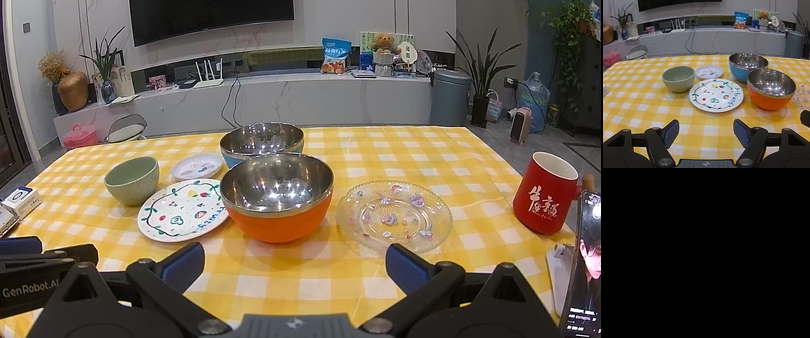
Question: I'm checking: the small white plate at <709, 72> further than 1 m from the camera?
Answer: no

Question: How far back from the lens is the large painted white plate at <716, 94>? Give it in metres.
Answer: 0.361 m

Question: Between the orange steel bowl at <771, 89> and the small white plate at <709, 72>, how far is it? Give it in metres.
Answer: 0.221 m

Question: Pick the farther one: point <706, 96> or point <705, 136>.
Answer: point <706, 96>

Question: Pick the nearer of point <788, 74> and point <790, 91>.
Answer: point <790, 91>

